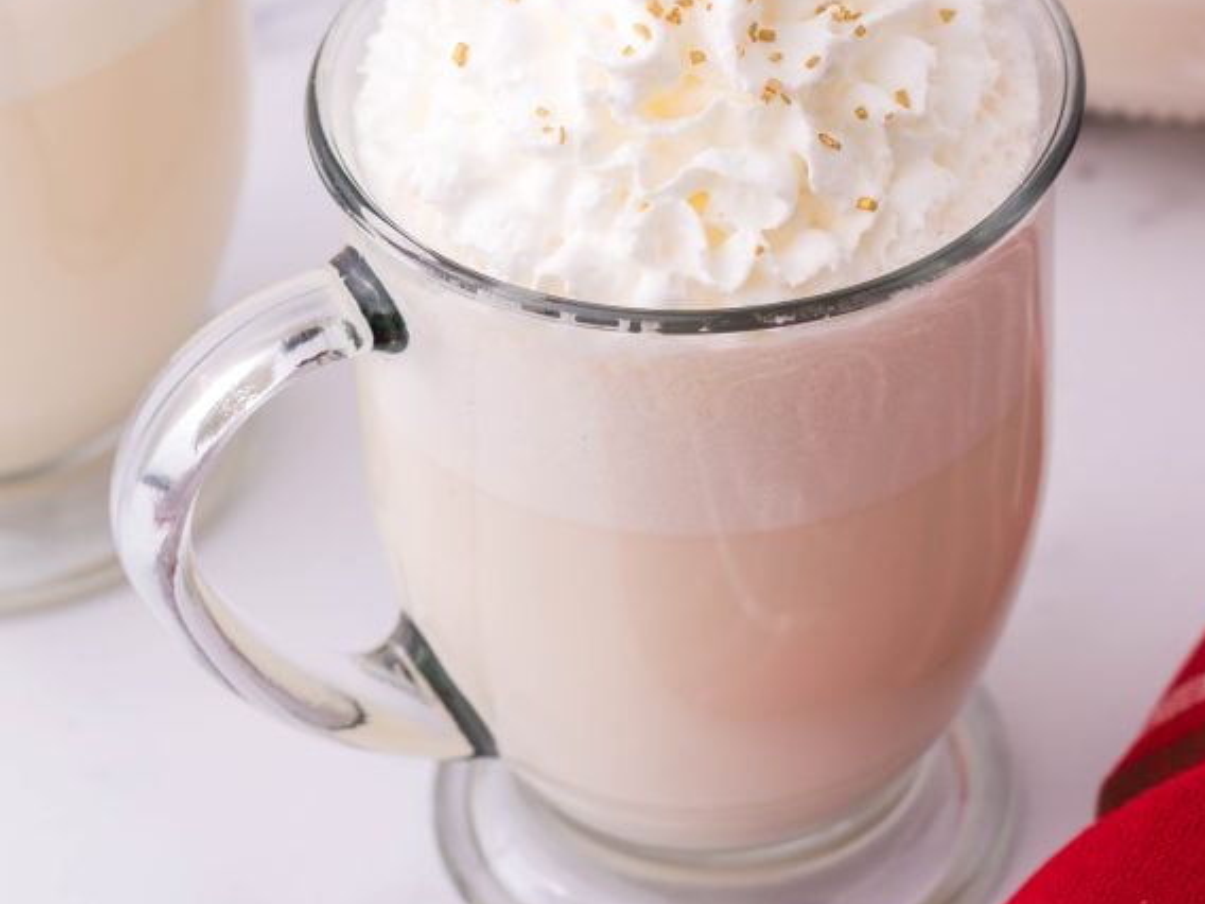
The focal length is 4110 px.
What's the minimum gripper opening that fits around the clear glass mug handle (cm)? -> 4.1 centimetres
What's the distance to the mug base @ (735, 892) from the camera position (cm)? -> 52.9 centimetres
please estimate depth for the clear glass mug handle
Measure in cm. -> 48.1 centimetres
